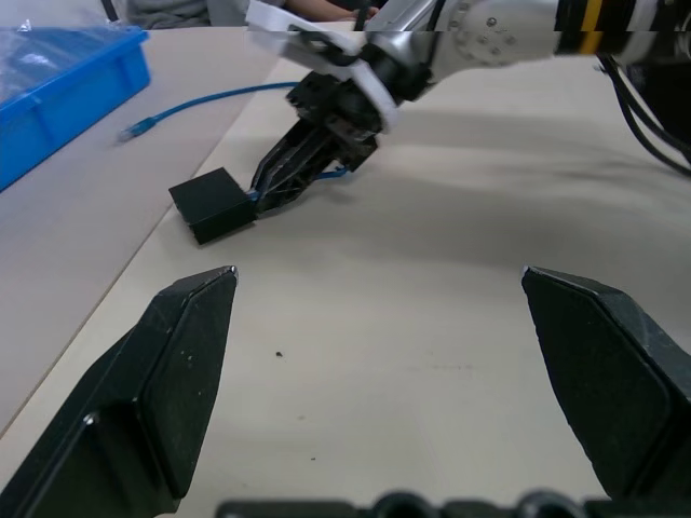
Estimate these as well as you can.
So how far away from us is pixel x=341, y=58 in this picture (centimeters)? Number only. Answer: 26.5
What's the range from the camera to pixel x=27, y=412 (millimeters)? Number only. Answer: 220
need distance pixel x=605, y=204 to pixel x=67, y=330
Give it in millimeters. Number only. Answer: 366
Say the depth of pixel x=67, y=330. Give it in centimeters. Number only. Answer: 25.6
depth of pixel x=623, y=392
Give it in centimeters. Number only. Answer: 6.8
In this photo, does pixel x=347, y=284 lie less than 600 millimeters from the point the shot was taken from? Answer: Yes
